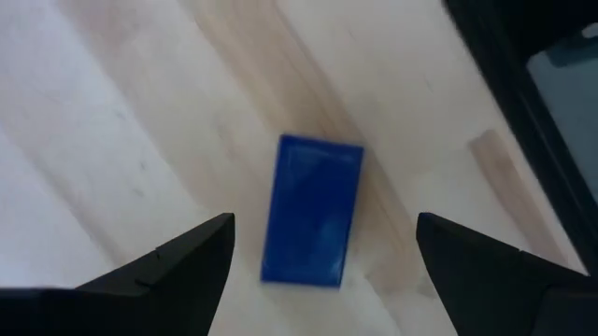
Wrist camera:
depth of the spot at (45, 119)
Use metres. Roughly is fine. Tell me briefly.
Measured from the camera, the spot at (45, 119) is 0.13 m away.

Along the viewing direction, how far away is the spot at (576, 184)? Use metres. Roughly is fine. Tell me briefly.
The depth of the spot at (576, 184) is 0.15 m.

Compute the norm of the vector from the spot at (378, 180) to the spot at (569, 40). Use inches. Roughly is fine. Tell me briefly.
Going straight from the spot at (378, 180) to the spot at (569, 40) covers 4 in.

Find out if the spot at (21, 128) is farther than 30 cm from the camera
no

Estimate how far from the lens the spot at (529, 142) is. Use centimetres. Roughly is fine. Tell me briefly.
The spot at (529, 142) has a depth from the camera of 14 cm.

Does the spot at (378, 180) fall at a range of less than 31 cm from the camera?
yes

